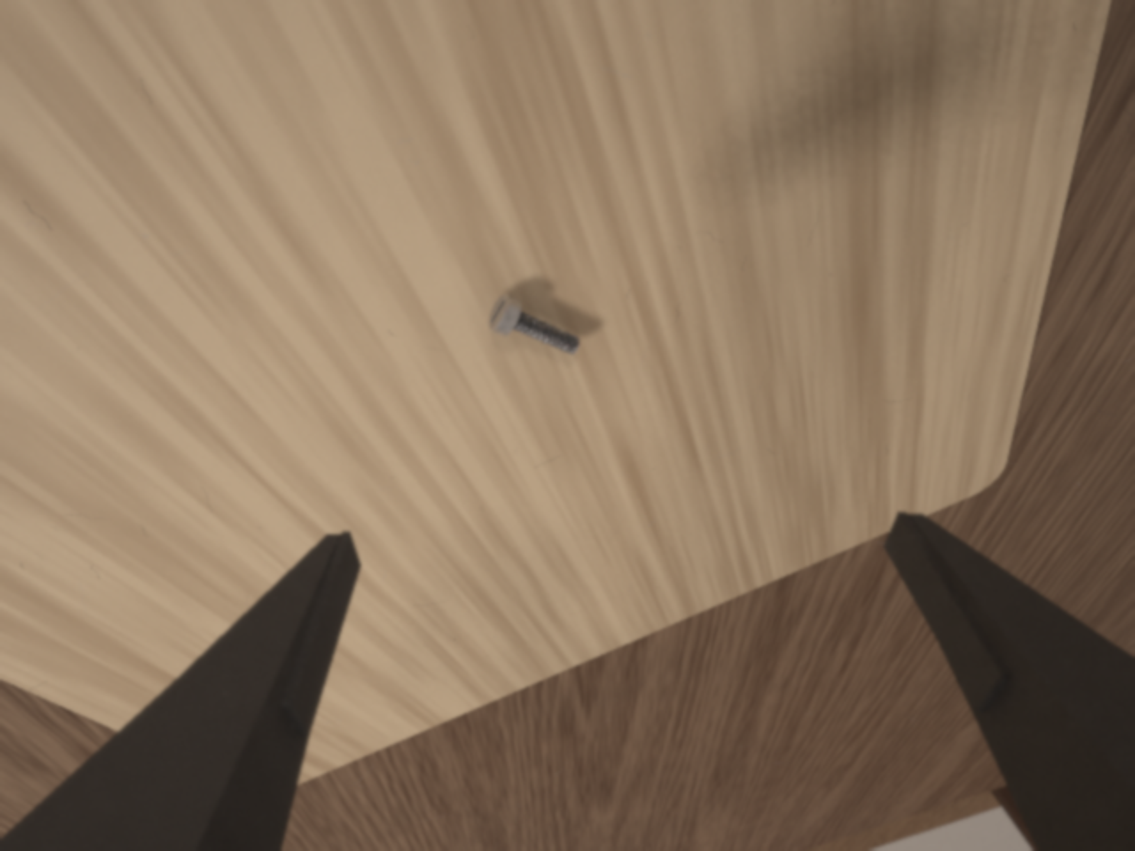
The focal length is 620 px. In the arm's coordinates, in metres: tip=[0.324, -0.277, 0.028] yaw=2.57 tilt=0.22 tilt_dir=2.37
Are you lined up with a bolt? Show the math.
Bolt: at (531, 325)
Where the gripper would land: (519, 288)
Offset right in the image ≈ 0.002 m
Offset up in the image ≈ -0.008 m
Image right, in the arm's axes = (cos(yaw), sin(yaw)) = (cos(2.57), sin(2.57)) = (-0.841, 0.541)
Image up, in the arm's axes = (-sin(yaw), cos(yaw)) = (-0.541, -0.841)
Move = offset right · image right + offset up · image up = 0.002 · (-0.841, 0.541) + (-0.008) · (-0.541, -0.841) = (0.003, 0.008) m
Goal = tip + move = (0.324, -0.277) + (0.003, 0.008) = (0.327, -0.269) m
Length of the move = √(0.003² + 0.008²) = 0.009 m
Lined up (within 0.02 m)? 0.009 < 0.02, so yes
